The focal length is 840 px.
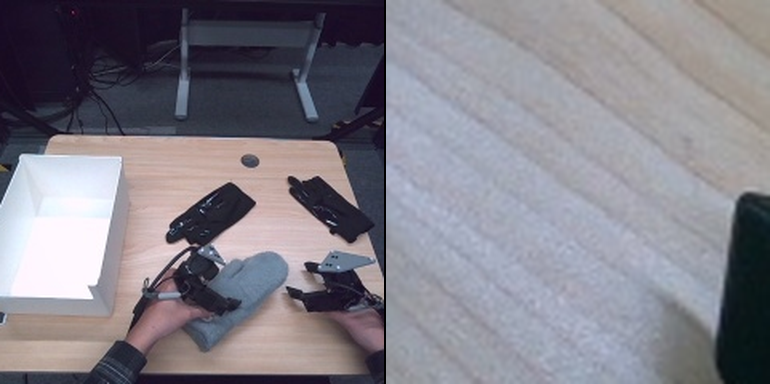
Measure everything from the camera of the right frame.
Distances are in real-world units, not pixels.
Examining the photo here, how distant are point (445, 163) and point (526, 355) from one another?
0.098ft

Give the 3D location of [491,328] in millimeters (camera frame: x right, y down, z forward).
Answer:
(-11, 17, 107)

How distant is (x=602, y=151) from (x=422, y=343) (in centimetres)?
3.9

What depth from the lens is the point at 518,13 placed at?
13.5 centimetres

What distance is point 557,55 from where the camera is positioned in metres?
0.13

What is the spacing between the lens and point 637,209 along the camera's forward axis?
12.1 centimetres

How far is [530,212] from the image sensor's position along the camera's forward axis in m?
0.12

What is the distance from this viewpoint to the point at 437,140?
12.0cm

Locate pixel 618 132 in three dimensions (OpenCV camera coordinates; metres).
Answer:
(0.005, -0.009, 0.127)

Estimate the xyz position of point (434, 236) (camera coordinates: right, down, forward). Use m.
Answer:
(-0.019, 0.006, 0.112)

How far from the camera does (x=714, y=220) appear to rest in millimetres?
122

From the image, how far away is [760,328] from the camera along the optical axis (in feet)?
0.29

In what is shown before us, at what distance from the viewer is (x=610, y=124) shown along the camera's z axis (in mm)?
127

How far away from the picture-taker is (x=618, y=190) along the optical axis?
0.400ft
